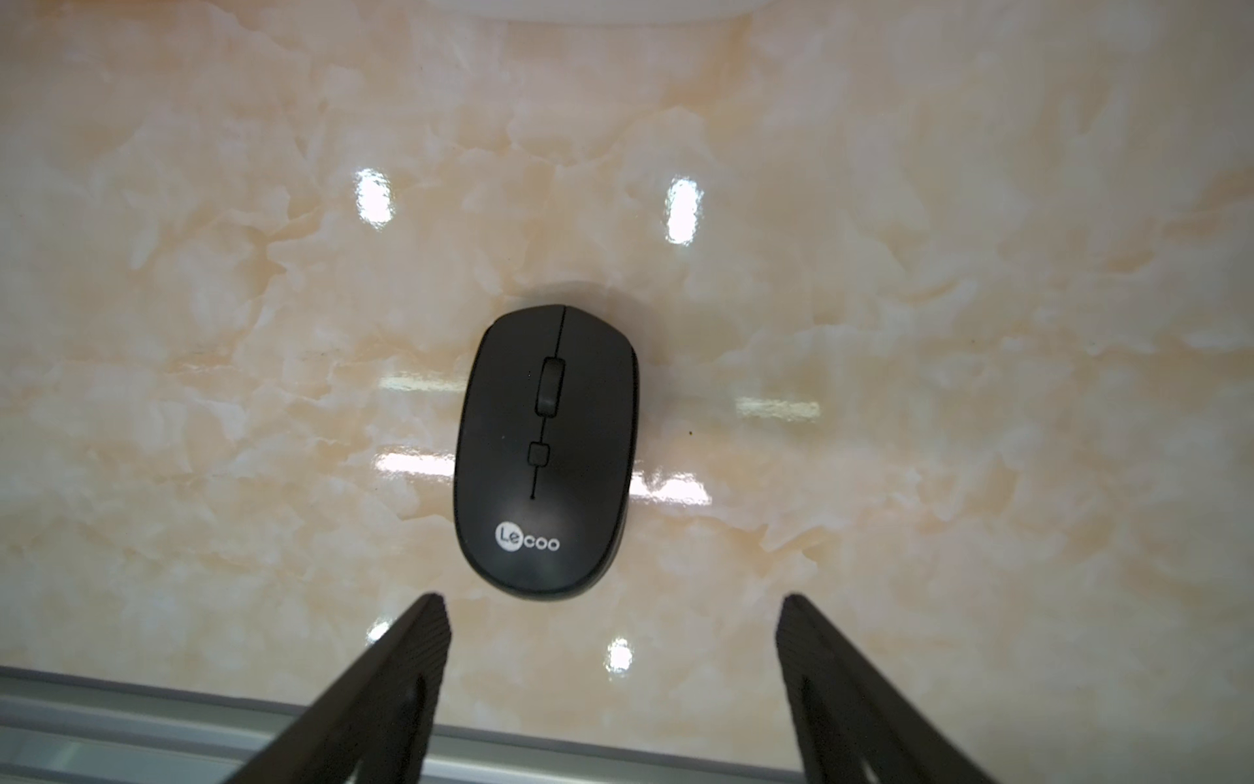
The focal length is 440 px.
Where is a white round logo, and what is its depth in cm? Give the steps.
Position in the image: (511, 537)
Edge pixels: (495, 531), (545, 549)
Size in the image = √((545 - 495)² + (549 - 531)²) = 53 px
Physical size ≈ 1.7 cm
Depth = focal length × physical size / size in the image = 440 × 1.7 / 53 = 14.1 cm
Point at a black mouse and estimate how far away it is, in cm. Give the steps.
Position in the image: (546, 436)
Edge pixels: (457, 439), (632, 463)
Size in the image = √((632 - 457)² + (463 - 439)²) = 177 px
Physical size ≈ 5.7 cm
Depth = focal length × physical size / size in the image = 440 × 5.7 / 177 = 14.2 cm
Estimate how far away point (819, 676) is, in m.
0.078
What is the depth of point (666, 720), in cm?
18.2
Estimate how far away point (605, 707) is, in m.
0.183
